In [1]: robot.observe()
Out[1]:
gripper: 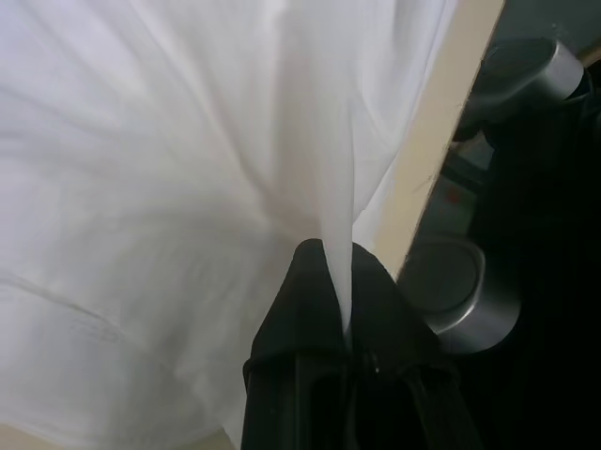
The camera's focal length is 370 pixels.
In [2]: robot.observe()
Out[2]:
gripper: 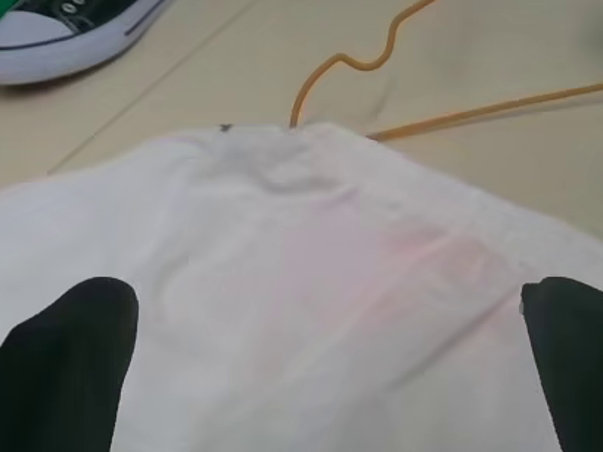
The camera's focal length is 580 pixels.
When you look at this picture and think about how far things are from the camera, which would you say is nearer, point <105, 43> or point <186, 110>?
point <186, 110>
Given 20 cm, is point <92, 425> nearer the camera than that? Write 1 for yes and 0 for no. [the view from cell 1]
1
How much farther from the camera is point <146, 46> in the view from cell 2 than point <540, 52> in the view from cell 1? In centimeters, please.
15.9 cm
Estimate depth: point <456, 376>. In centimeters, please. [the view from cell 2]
around 21.0 cm
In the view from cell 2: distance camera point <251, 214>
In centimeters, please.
around 28.9 cm
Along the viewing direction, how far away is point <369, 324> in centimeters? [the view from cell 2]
around 23.1 cm
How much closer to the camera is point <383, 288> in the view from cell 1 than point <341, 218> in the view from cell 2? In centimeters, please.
21.7 cm
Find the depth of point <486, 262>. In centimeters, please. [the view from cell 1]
around 27.0 cm
